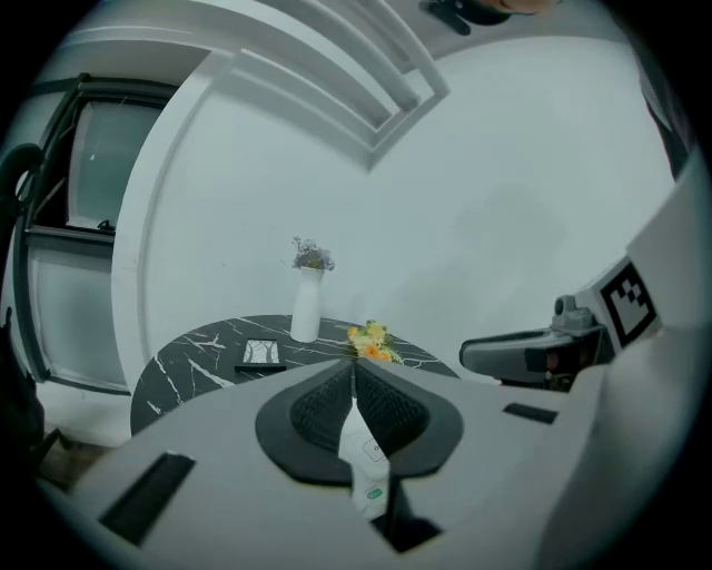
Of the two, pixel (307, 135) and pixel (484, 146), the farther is pixel (307, 135).
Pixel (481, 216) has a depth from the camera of 19.2 in.
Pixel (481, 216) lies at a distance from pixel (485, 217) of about 0.7 in.
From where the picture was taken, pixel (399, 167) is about 30.3 in away.
